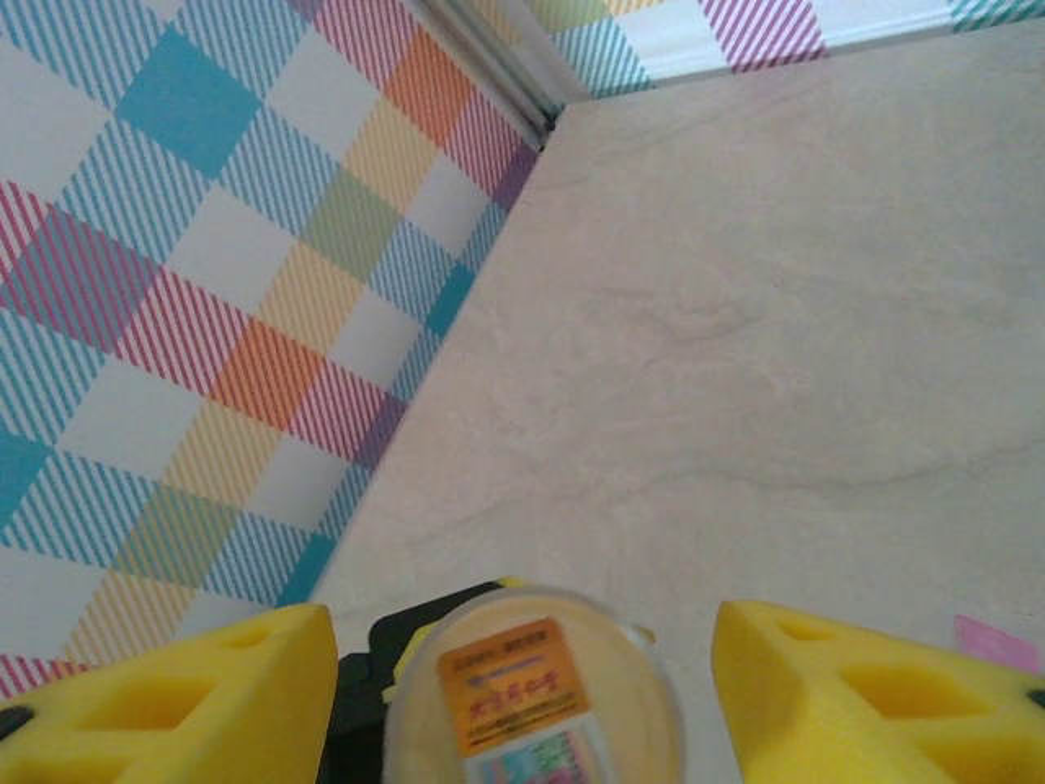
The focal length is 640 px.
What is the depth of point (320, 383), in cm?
66.9
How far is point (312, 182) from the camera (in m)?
0.620
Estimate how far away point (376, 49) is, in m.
0.635
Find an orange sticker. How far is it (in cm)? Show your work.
Position in the image: (513, 685)
Endpoints: (450, 707), (572, 661)
Apparent size = √((572 - 450)² + (707 - 661)²) = 130 px
Real size ≈ 2.9 cm
Distance from the camera = focal length · real size / apparent size = 640 · 2.9 / 130 = 14.3 cm
